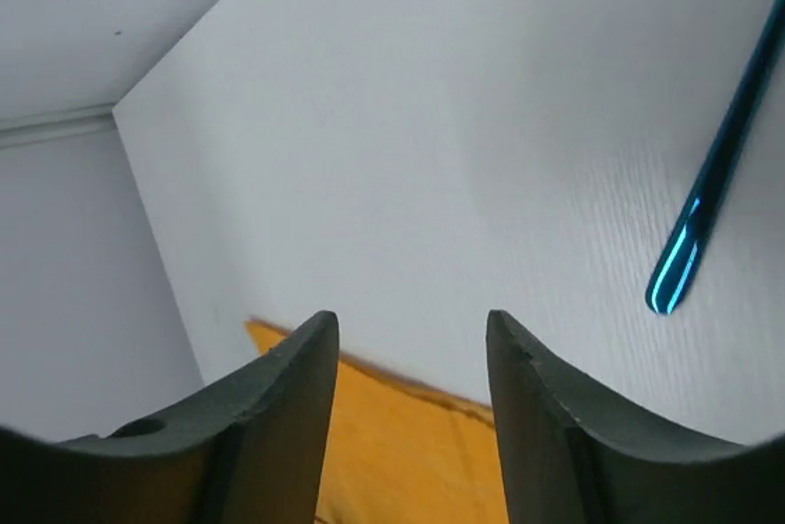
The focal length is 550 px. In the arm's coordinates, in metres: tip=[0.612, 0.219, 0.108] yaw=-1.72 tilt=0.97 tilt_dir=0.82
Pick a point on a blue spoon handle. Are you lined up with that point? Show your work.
Blue spoon handle: at (740, 128)
Going straight down, the gripper lands at: (575, 250)
Offset right in the image ≈ 0.047 m
Offset up in the image ≈ 0.051 m
Image right, in the arm's axes = (cos(yaw), sin(yaw)) = (cos(-1.72), sin(-1.72)) = (-0.149, -0.989)
Image up, in the arm's axes = (-sin(yaw), cos(yaw)) = (0.989, -0.149)
Move = offset right × image right + offset up × image up = 0.047 × (-0.149, -0.989) + 0.051 × (0.989, -0.149) = (0.043, -0.054) m
New position = tip + move = (0.612, 0.219) + (0.043, -0.054) = (0.655, 0.165) m
Distance to move = √(0.043² + (-0.054)²) = 0.069 m
Lined up (within 0.02 m)? 0.069 ≥ 0.02, so no
